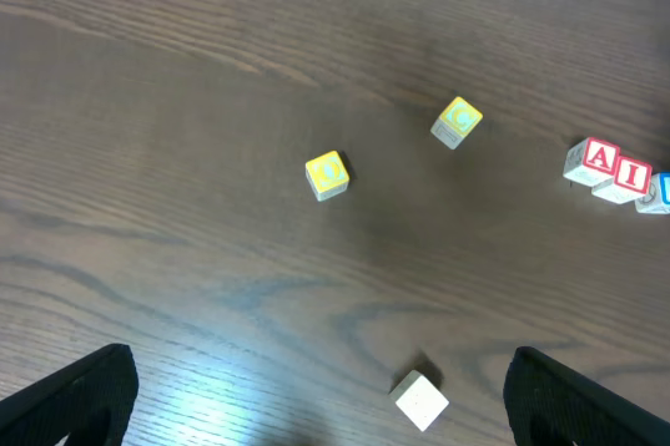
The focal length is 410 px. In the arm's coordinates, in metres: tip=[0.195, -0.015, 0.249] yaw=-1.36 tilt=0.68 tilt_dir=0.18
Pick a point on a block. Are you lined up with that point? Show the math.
Block: pixel (418, 398)
Where the gripper would land, going straight down: (307, 331)
Error right in the image: about 0.087 m
Error up in the image: about -0.049 m
Image right, in the arm's axes = (cos(yaw), sin(yaw)) = (cos(-1.36), sin(-1.36)) = (0.209, -0.978)
Image up, in the arm's axes = (-sin(yaw), cos(yaw)) = (0.978, 0.209)
Move = error right * image right + error up * image up = 0.087 * (0.209, -0.978) + (-0.049) * (0.978, 0.209) = (-0.030, -0.095) m
Target = tip + move = (0.195, -0.015) + (-0.030, -0.095) = (0.165, -0.110) m
Distance to move = sqrt((-0.030)^2 + (-0.095)^2) = 0.100 m
Lined up (within 0.02 m)? 0.100 >= 0.02, so no
